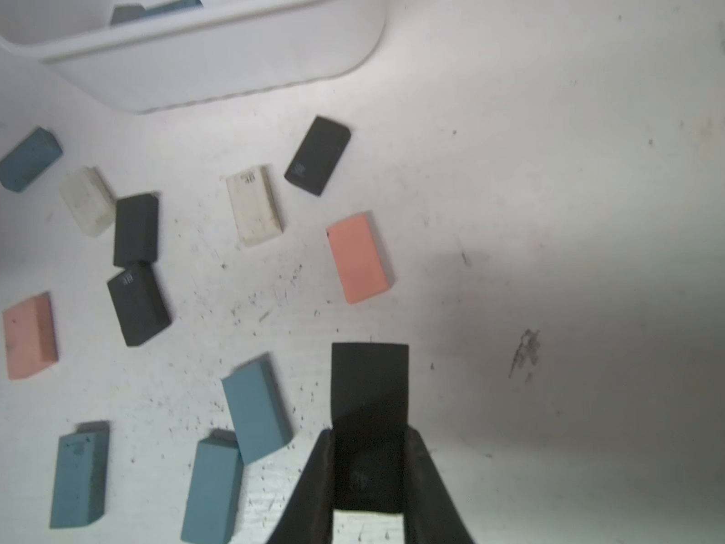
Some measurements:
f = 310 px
Input: What is the real-world size of the black eraser at (326, 139) at its longest?
Options: 0.046 m | 0.074 m | 0.028 m
Output: 0.046 m
Input: From this photo, how wide is the black eraser at (326, 139)?
Options: 0.026 m | 0.045 m
Output: 0.026 m
